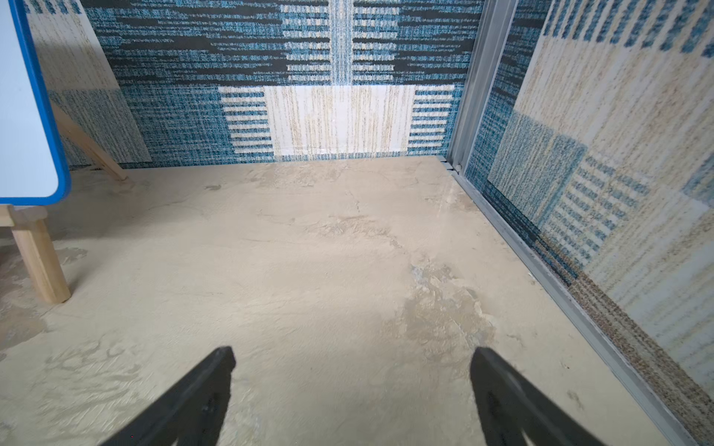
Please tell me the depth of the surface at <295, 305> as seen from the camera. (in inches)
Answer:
The surface at <295, 305> sits about 9.1 inches away.
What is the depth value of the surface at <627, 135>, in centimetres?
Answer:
About 23.6 centimetres from the camera.
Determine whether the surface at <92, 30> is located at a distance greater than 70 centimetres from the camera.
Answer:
no
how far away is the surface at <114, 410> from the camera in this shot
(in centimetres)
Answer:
Roughly 16.8 centimetres from the viewpoint.
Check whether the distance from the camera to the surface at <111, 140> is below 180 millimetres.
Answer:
no
